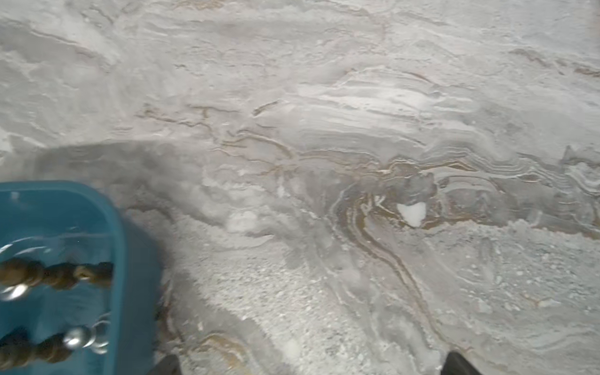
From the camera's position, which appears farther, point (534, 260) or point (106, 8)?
point (106, 8)

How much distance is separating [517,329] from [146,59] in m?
0.365

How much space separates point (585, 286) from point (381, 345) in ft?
0.495

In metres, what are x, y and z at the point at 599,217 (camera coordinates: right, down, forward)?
(0.226, 0.021, 0.226)

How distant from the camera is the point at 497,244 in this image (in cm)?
22.6

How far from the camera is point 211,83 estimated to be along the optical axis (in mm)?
287

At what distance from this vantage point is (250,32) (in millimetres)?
302

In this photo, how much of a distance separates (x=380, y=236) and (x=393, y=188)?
0.122 ft

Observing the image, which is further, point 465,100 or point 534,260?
point 465,100

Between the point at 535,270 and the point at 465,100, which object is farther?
the point at 465,100

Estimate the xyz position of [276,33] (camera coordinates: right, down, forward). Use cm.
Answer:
(-2.1, -13.5, 30.0)

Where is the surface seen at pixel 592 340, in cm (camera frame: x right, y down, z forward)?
(19.9, 9.7, 20.2)

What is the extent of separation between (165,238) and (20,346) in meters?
0.106

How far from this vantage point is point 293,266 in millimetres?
233

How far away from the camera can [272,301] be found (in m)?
0.226

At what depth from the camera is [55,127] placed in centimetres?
28.4

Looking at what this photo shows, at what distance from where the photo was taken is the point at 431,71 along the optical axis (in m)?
0.276

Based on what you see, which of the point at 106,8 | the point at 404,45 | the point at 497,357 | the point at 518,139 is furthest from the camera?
the point at 106,8

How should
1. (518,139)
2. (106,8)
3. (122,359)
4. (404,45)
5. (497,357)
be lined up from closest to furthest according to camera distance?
(122,359)
(497,357)
(518,139)
(404,45)
(106,8)

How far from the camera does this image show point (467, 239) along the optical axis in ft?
0.753

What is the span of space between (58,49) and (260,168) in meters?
0.229

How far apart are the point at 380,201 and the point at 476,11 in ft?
0.660

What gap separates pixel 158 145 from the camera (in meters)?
0.272
